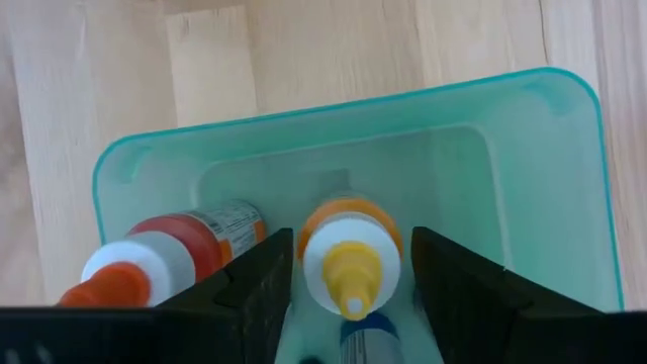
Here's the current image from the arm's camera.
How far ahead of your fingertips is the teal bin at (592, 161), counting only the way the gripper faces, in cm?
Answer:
Roughly 6.8 cm.
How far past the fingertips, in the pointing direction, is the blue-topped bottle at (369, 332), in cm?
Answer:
Roughly 2.7 cm.
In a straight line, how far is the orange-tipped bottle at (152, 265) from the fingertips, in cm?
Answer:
Roughly 6.1 cm.
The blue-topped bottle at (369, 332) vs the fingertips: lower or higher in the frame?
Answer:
Lower.
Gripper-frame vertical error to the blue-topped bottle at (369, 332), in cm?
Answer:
Down by 6.5 cm.
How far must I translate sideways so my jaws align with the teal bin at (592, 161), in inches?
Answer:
Right by 5.1 in.
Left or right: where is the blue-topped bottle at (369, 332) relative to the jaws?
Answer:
Right.
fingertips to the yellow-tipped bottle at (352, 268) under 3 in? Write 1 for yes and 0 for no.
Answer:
1
